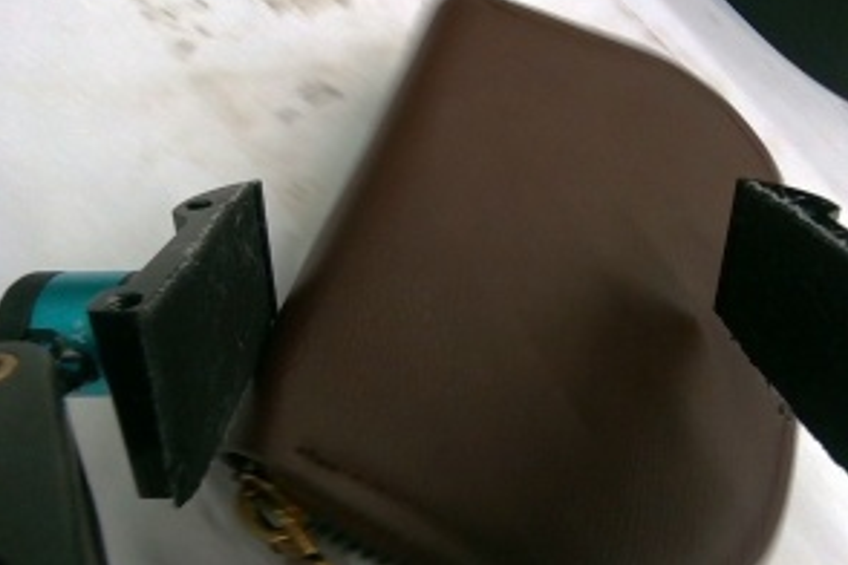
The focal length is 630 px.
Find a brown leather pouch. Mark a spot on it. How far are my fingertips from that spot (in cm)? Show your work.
Where the fingertips would meet: at (495, 289), depth ≈ 11.2 cm
Brown leather pouch: at (517, 419), depth ≈ 8.8 cm
Ahead = object depth − fingertip depth = 8.8 − 11.2 = -2.4 cm
Right of the fingertips ≈ 0.1 cm
Down from the fingertips ≈ 1.7 cm
Total distance = √(ahead² + right² + down²) = √((-2.4)² + 0.1² + 1.7²) = 2.9 cm
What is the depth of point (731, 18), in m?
0.197
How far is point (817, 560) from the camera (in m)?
0.121
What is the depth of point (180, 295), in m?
0.071
